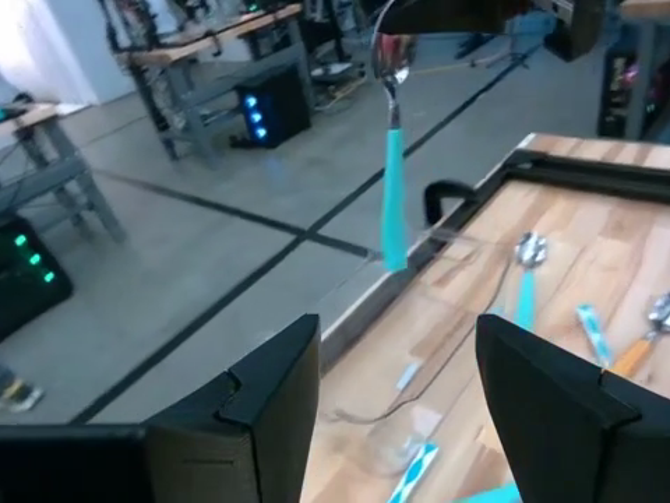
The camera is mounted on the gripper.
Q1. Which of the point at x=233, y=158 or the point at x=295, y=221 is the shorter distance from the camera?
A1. The point at x=295, y=221

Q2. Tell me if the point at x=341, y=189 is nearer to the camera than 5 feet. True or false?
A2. False

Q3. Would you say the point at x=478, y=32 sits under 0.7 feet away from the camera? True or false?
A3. False

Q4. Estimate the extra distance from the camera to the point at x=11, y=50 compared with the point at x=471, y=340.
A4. About 12.9 feet

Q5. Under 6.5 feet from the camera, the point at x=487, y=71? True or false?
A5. False

